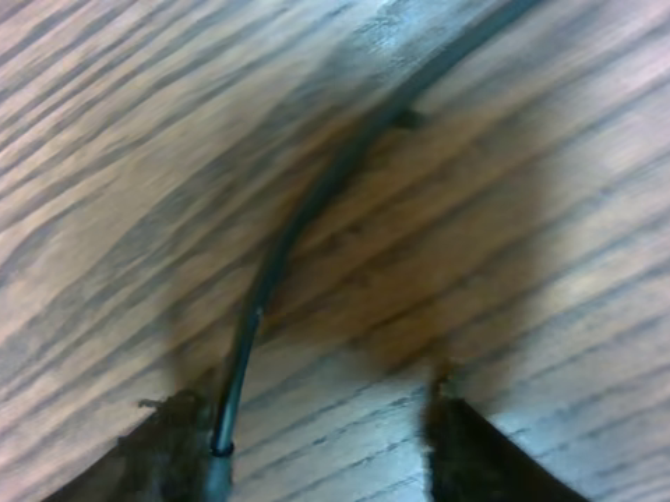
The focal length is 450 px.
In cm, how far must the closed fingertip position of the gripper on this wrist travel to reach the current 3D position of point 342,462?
1.7

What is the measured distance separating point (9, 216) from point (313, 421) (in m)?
0.080

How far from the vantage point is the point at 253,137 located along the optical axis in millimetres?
87

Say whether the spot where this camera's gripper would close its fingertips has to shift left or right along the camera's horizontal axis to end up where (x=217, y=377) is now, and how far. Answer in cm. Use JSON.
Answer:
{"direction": "left", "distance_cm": 2.5}

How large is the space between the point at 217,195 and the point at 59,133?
3.5 centimetres

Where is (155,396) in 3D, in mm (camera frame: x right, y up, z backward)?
(-42, -34, -104)

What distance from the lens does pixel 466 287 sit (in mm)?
91

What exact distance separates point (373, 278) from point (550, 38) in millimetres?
54

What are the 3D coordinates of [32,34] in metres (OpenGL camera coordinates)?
(-0.059, 0.042, -0.086)

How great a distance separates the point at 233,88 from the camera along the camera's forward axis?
0.085 metres

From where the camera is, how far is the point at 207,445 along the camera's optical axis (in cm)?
8.9

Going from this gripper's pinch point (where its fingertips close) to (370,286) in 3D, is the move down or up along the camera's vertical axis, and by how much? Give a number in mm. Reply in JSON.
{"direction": "up", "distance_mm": 27}

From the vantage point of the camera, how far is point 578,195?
85 millimetres

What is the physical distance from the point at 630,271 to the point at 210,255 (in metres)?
0.083

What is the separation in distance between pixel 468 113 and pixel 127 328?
3.32 inches

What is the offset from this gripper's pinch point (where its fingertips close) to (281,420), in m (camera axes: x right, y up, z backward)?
(-0.010, -0.004, -0.008)

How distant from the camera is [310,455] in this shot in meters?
0.104

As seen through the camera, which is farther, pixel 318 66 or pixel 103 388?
pixel 103 388

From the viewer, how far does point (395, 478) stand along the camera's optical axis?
0.104 m

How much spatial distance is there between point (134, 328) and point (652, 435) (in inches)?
4.46

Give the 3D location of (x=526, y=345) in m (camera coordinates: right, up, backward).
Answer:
(0.039, -0.019, -0.093)

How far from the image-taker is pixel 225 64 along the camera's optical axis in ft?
0.277

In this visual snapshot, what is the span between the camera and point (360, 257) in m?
0.091
